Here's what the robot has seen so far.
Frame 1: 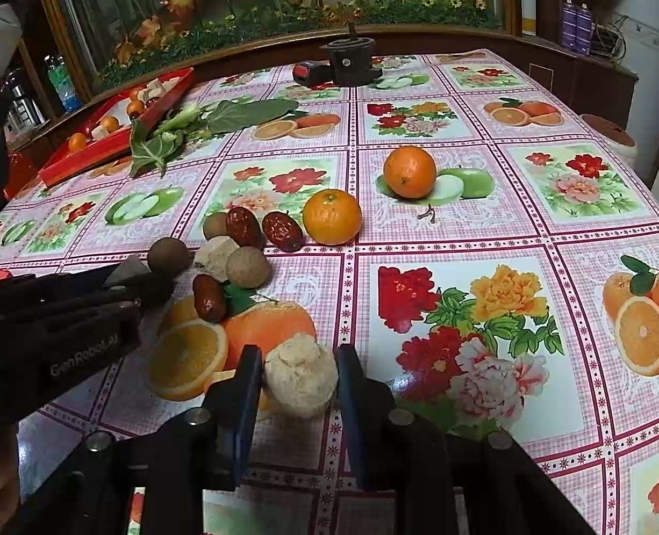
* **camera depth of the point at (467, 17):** 89.0 cm.
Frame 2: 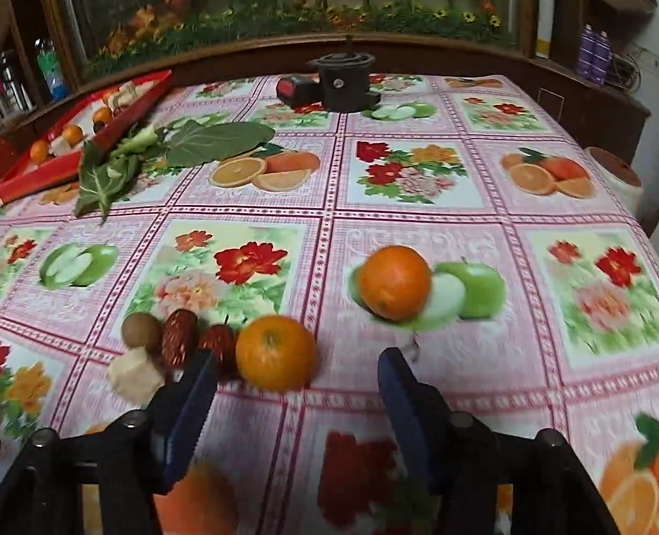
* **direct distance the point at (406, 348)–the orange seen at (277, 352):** 6.1 cm.
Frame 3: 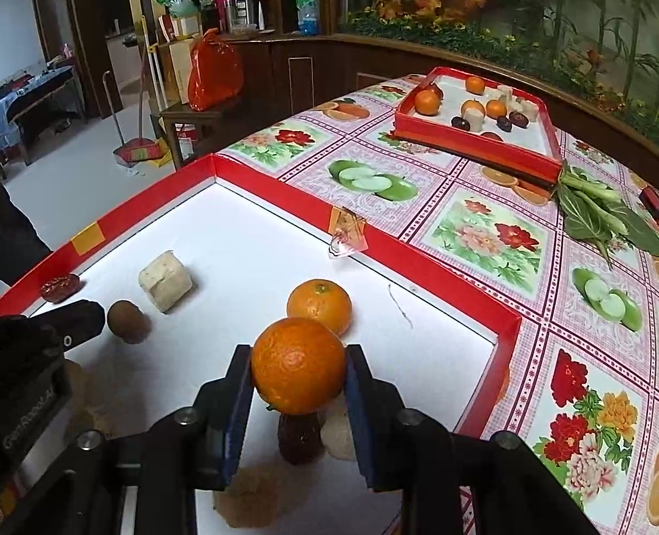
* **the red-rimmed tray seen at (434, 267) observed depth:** 18.5 cm.
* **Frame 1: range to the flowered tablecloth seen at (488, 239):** 17.8 cm.
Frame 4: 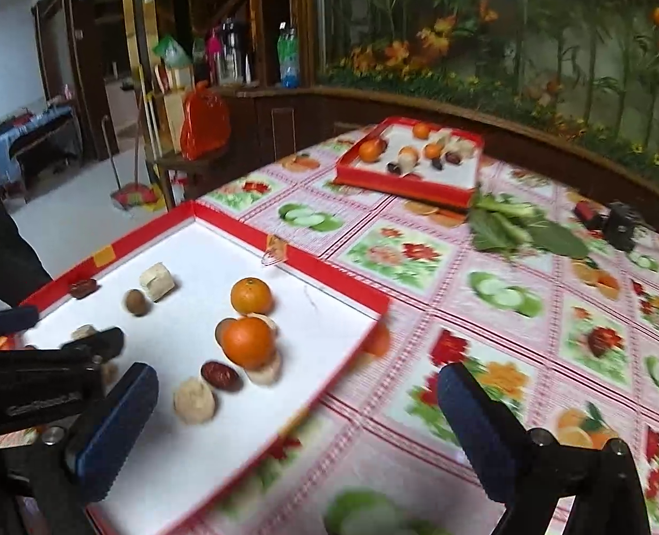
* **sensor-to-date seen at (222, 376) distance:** 20.4 cm.
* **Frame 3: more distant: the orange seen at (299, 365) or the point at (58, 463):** The orange seen at (299, 365).
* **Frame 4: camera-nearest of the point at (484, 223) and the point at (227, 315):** The point at (227, 315).
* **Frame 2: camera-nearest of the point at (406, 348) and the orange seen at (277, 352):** The orange seen at (277, 352).
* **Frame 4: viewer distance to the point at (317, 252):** 34.9 cm.
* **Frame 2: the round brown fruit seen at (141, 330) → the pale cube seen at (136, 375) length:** 2.3 cm.
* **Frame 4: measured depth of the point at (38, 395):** 8.6 cm.
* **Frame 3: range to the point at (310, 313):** 16.0 cm.
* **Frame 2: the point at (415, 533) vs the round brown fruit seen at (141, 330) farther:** The round brown fruit seen at (141, 330).
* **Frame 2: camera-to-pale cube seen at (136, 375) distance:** 11.8 cm.
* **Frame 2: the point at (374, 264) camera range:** 14.7 cm.
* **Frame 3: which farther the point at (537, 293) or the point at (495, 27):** The point at (495, 27).
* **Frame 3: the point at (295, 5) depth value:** 109.4 cm.
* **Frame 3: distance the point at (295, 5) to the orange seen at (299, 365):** 153.6 cm.
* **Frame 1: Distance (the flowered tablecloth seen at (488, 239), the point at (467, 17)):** 123.4 cm.
